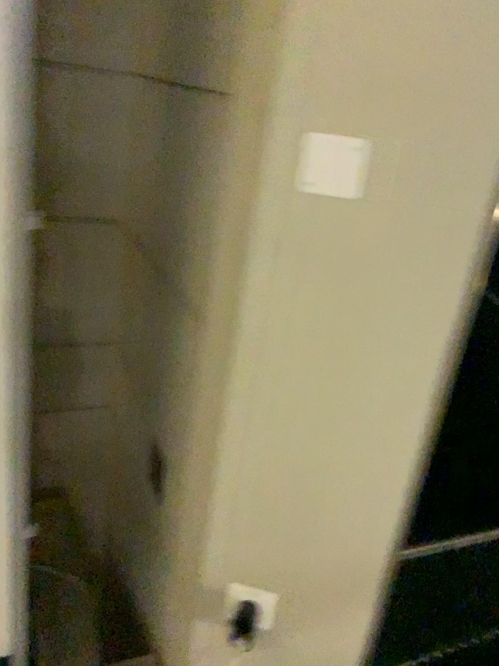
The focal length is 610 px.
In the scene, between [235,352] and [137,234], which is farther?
[137,234]

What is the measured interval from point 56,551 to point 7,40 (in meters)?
1.21

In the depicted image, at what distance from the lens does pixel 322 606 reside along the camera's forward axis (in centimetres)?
119

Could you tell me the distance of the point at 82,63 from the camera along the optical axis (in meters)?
1.33

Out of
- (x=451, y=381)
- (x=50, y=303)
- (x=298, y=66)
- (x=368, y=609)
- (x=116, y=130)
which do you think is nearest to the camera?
(x=298, y=66)

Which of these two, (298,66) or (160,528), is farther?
(160,528)

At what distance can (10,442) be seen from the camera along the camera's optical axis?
3.74ft

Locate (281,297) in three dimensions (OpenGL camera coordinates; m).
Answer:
(0.05, 0.06, -0.96)

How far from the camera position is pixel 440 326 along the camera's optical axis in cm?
98

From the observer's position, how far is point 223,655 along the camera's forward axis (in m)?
1.20

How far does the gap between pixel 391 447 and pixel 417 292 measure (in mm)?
285

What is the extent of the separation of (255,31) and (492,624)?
135cm

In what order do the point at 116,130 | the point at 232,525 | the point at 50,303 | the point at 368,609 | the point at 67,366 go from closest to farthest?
1. the point at 232,525
2. the point at 368,609
3. the point at 116,130
4. the point at 50,303
5. the point at 67,366

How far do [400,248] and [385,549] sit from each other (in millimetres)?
588

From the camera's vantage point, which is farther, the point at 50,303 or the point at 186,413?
the point at 50,303

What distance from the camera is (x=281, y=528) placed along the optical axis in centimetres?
111

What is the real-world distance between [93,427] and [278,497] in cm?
89

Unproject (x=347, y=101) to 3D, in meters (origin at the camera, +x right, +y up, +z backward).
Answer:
(0.14, 0.32, -0.84)

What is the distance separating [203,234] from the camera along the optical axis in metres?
1.02

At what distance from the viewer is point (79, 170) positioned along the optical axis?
5.07 feet

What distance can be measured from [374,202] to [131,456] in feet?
3.80

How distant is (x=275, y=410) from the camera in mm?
1043

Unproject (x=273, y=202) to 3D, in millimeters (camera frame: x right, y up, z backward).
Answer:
(36, 199, -923)
